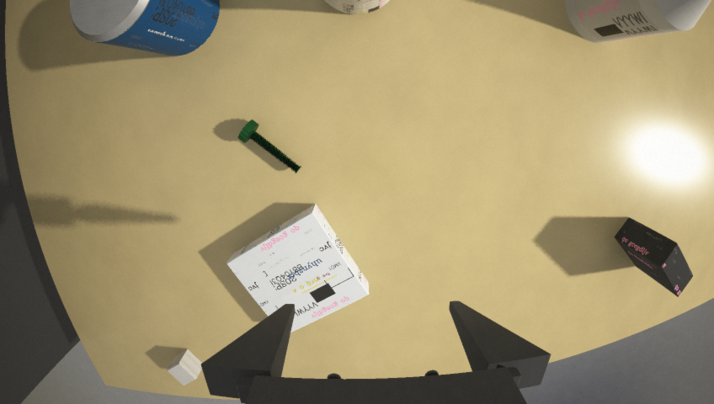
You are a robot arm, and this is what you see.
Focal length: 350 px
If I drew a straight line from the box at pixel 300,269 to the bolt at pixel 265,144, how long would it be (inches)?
Around 4.2 in.
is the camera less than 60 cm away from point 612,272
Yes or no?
yes
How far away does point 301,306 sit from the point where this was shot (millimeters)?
Its depth is about 298 mm.
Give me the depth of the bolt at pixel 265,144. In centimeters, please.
About 27.0 cm.
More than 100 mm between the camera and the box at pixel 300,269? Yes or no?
yes
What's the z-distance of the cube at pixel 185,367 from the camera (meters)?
That's 0.321 m.
